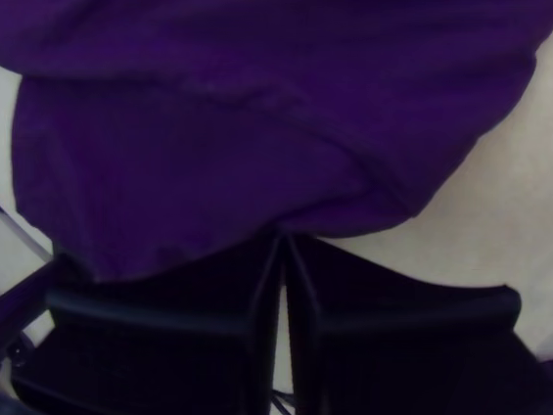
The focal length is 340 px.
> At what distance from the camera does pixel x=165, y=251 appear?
It's roughly 0.163 m from the lens.
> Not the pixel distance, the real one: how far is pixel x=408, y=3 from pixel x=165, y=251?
It comes to 0.154 m.
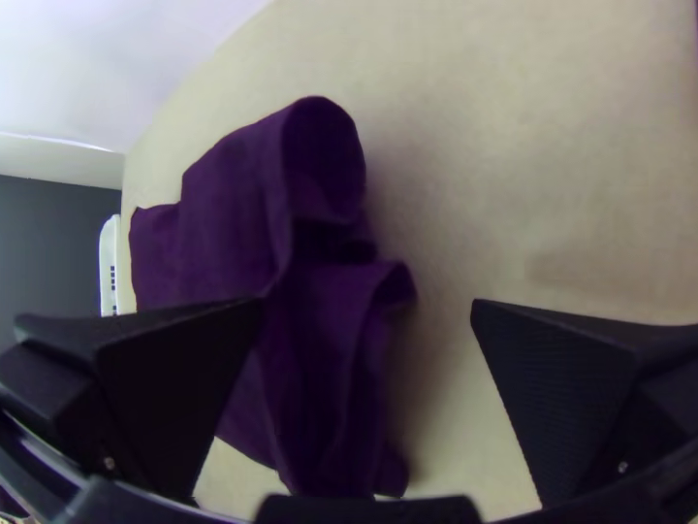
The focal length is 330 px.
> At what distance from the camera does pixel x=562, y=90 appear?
It's roughly 0.107 m from the lens.
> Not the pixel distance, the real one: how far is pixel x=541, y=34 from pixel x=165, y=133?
It comes to 0.471 m.
